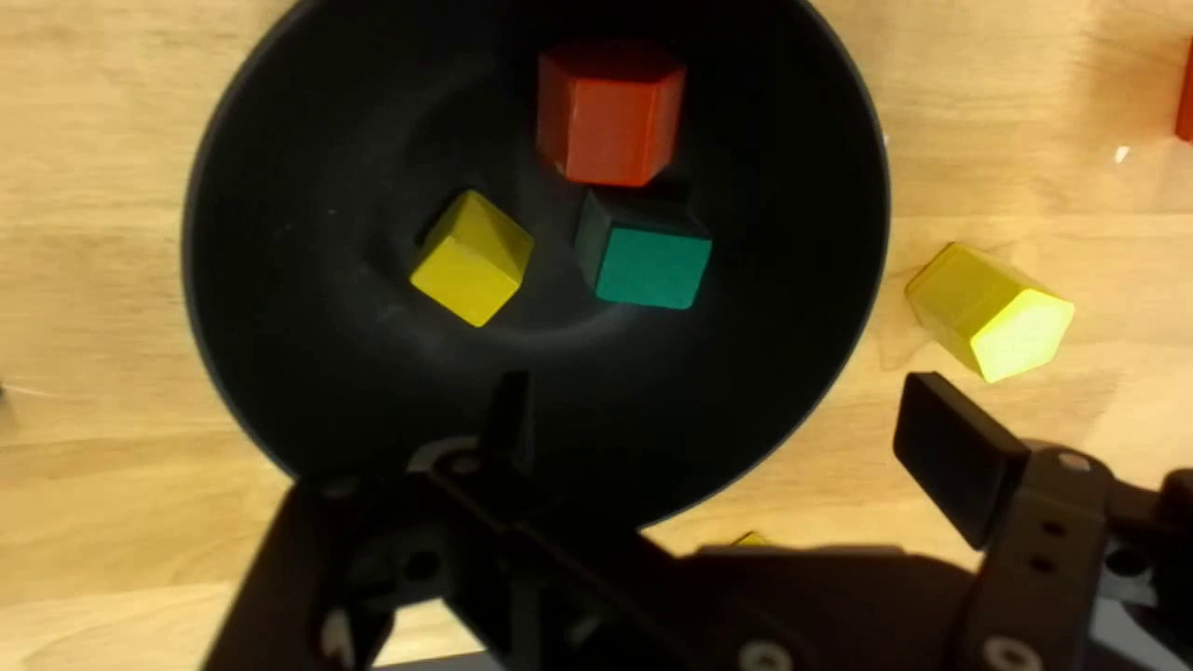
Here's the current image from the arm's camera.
If you measured straight from the bowl @ 298,234 to the yellow block @ 473,265 with a ruler, what would you get? Use cm. Tell me briefly. Somewhere around 4.7 centimeters.
The red block @ 610,120 and the green block @ 651,265: which of them is farther from the lens? Answer in a sentence. The green block is more distant.
How wide does the hand have to open to take the red block @ 610,120? Use cm. Tell me briefly. 3.8 centimeters wide.
